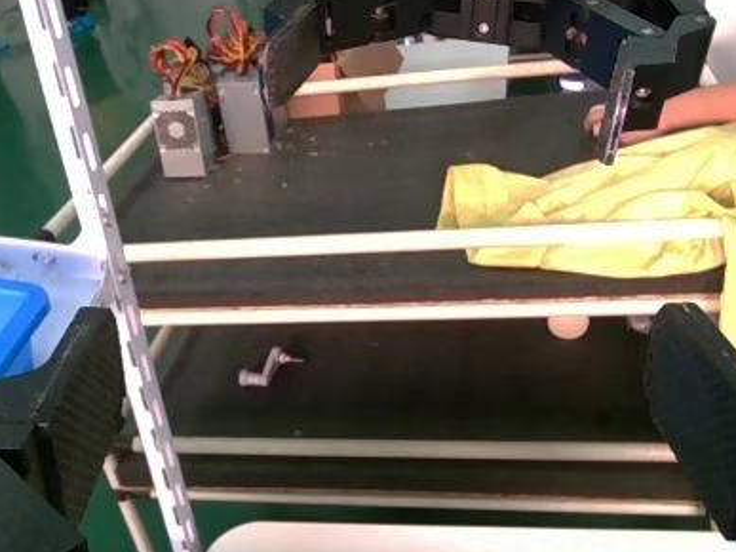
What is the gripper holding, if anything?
Nothing that can be seen.
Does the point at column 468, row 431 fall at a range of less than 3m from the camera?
yes
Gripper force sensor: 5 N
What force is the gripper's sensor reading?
5 N
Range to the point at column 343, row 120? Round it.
1.7m
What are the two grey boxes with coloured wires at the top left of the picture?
They look like computer power supply units.
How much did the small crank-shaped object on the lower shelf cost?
The photo can't show that.
